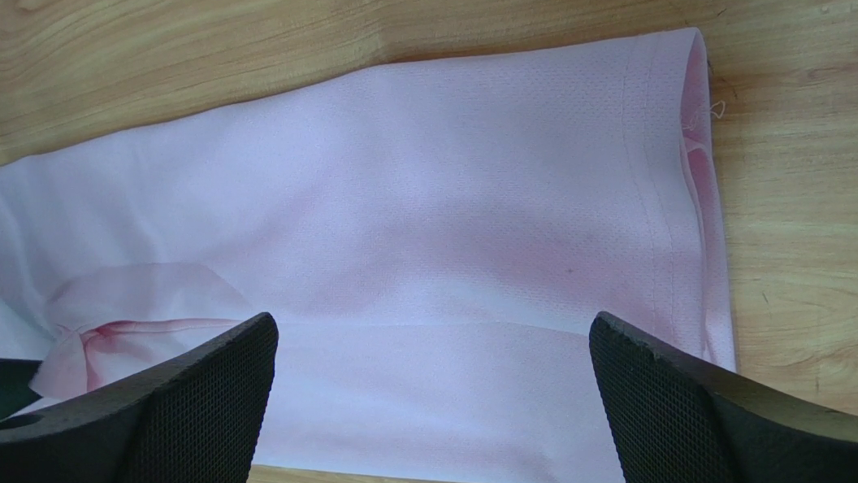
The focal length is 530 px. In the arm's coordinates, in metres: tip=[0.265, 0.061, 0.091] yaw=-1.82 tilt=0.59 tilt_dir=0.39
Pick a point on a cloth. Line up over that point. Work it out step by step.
Cloth: at (439, 204)
Going straight down, the gripper lands at: (509, 220)
Offset right in the picture: about -0.031 m
Offset up in the picture: about 0.004 m
Picture right, in the arm's axes = (cos(yaw), sin(yaw)) = (cos(-1.82), sin(-1.82)) = (-0.247, -0.969)
Picture up, in the arm's axes = (-sin(yaw), cos(yaw)) = (0.969, -0.247)
Move = offset right * picture right + offset up * picture up = -0.031 * (-0.247, -0.969) + 0.004 * (0.969, -0.247) = (0.012, 0.029) m
Goal = tip + move = (0.265, 0.061) + (0.012, 0.029) = (0.277, 0.090) m
Distance to move = sqrt(0.012^2 + 0.029^2) = 0.031 m
Lined up before moving (within 0.02 m)? 0.031 >= 0.02, so no
